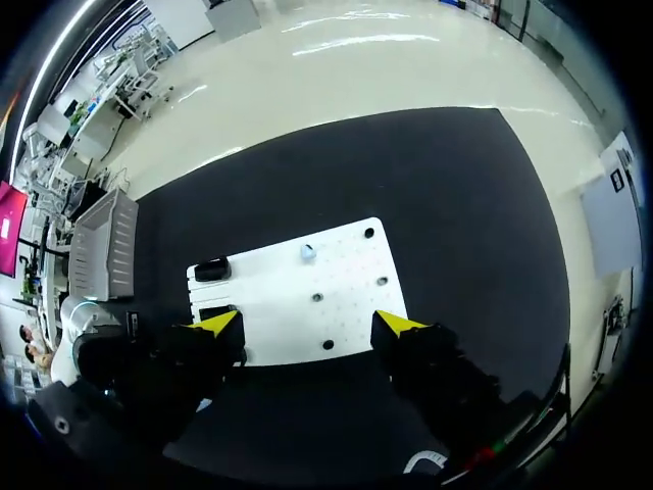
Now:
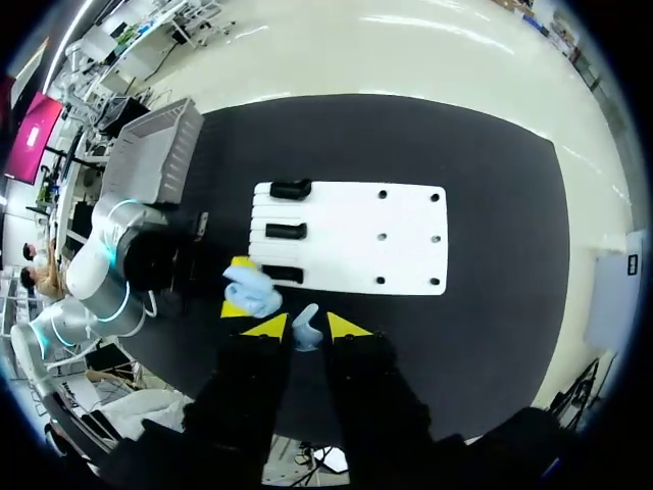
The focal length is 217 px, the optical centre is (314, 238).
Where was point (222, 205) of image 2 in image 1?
[165, 294]
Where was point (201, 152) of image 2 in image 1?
[140, 241]
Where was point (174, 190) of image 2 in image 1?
[125, 283]
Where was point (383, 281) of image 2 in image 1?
[331, 345]
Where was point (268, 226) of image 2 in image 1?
[201, 311]
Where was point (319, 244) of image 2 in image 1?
[255, 320]
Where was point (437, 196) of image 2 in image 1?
[371, 230]
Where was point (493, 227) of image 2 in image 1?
[453, 238]
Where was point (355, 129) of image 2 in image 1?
[267, 182]
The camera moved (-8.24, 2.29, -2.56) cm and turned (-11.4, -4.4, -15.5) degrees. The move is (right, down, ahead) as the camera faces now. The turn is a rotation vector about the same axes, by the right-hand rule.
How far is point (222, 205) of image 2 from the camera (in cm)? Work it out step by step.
In image 1: (165, 294)
Lens distortion: too large to triangulate
Depth ≈ 35.3 cm
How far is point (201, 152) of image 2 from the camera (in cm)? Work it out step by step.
In image 1: (140, 241)
Lens distortion: too large to triangulate
Depth ≈ 38.5 cm
